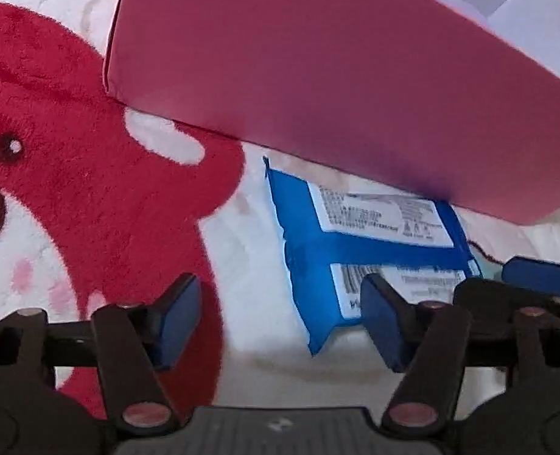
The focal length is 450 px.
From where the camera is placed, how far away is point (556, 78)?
0.15m

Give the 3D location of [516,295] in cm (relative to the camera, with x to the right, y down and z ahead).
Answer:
(8.7, 2.7, 15.1)

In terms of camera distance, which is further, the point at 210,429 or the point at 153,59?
the point at 153,59

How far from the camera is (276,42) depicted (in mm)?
153

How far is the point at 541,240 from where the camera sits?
28.2cm

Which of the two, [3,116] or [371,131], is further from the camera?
[371,131]

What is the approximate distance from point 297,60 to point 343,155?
66 millimetres

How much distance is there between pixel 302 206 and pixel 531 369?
0.400ft

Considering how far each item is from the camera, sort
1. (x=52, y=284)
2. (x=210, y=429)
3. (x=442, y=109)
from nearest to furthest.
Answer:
(x=210, y=429), (x=52, y=284), (x=442, y=109)

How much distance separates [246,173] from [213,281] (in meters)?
0.05

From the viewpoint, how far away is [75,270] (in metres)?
0.15

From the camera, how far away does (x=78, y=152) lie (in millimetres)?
166

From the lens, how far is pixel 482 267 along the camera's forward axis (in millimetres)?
241

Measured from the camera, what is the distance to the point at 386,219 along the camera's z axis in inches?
7.92

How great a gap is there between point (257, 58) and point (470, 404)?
0.18m

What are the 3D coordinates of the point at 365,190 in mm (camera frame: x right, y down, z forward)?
(44, -19, 231)

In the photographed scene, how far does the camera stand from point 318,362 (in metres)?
0.18
